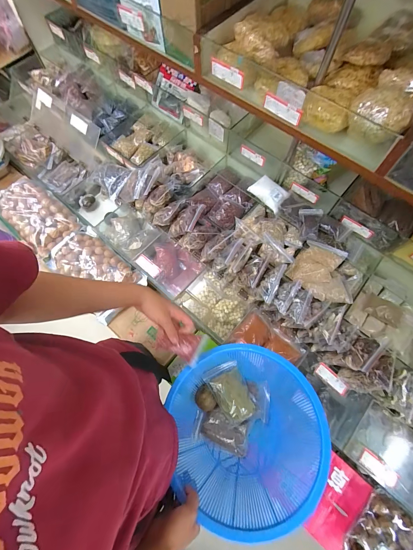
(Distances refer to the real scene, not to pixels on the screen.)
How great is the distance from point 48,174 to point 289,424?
3.983 feet

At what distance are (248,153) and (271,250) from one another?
32.3 cm

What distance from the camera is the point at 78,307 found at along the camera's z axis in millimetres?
472

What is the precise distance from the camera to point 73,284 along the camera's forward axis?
1.523 ft

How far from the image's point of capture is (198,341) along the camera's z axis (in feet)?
1.869

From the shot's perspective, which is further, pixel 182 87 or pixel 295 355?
pixel 182 87

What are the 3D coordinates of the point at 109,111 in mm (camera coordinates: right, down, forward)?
(-384, -649, 1016)

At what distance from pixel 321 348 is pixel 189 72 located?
2.565ft

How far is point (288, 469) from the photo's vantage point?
22.89 inches

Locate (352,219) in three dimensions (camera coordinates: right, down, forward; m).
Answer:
(0.415, -0.158, 0.728)

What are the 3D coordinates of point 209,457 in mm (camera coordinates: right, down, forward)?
(7, 435, 610)

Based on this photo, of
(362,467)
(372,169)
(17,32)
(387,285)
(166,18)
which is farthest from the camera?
(17,32)

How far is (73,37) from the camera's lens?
0.984 m

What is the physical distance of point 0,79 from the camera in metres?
1.115

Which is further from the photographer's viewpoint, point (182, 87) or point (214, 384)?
point (182, 87)

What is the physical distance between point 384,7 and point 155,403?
92.9 cm

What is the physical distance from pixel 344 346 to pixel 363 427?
0.775ft

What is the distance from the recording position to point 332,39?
1.578 feet

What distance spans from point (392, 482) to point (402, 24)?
1.019m

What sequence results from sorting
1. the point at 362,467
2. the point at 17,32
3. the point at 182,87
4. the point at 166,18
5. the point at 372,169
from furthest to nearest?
the point at 17,32 → the point at 182,87 → the point at 362,467 → the point at 166,18 → the point at 372,169

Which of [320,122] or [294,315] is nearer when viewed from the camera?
[320,122]

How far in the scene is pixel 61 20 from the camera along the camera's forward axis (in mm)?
958

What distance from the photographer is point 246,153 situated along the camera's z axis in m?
0.809
